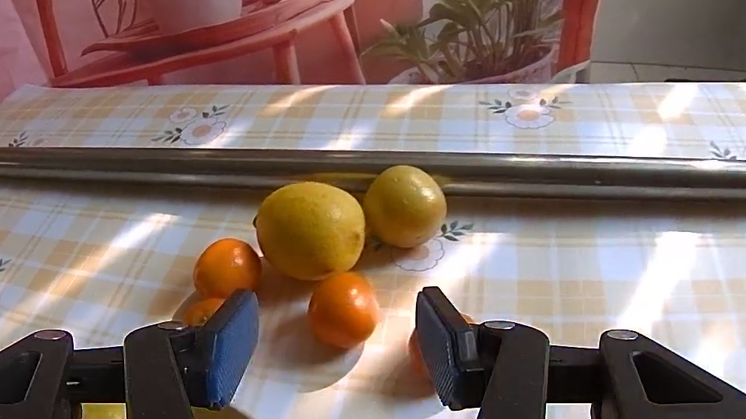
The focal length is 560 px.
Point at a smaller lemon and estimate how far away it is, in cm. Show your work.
Position in the image: (406, 206)
Edges: (382, 242), (426, 172)
Span in pixels = √((426 - 382)² + (242 - 172)²) = 83 px
Actual span ≈ 4.7 cm
Depth = focal length · actual span / span in pixels = 560 · 4.7 / 83 = 31.7 cm
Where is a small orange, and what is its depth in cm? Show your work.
Position in the image: (344, 308)
Edges: (331, 276), (355, 345)
Span in pixels = √((355 - 331)² + (345 - 276)²) = 73 px
Actual span ≈ 3.7 cm
Depth = focal length · actual span / span in pixels = 560 · 3.7 / 73 = 28.4 cm
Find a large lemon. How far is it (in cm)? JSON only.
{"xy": [311, 230], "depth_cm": 29.8}
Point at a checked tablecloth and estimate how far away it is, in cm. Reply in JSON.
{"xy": [663, 318], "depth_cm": 26.0}
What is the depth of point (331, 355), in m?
0.283
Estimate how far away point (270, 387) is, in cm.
27.2
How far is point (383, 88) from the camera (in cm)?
50.0
